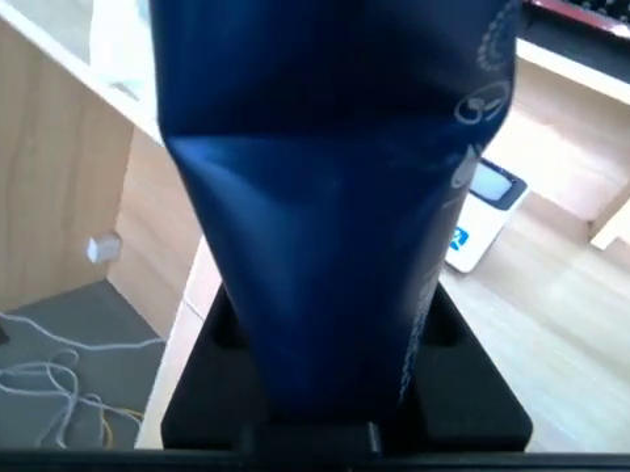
What is the depth value of the spot at (461, 253) (mm)? Roughly is fine. 349 mm
how far away is the spot at (43, 214) from the spot at (37, 202)
Measure in mm. Roughly is fine. 45 mm
What's the straight distance from the spot at (51, 272) over to the spot at (461, 253) (mm)? Roughly is fine. 1250 mm
Can you tell how far the spot at (43, 214) is from the camera (mm)? Roughly is fine. 1101 mm
What's the distance from my viewpoint to the spot at (88, 388) (mm)? Roughly is fine. 1099 mm
What's the depth to the spot at (51, 272) (mm)? Roughly is fine. 1223 mm
What's the camera depth reading for the spot at (37, 202) (mm)? Roughly is fine. 1066 mm
In terms of distance from the camera, does the spot at (458, 435) exceed the spot at (134, 146)? no
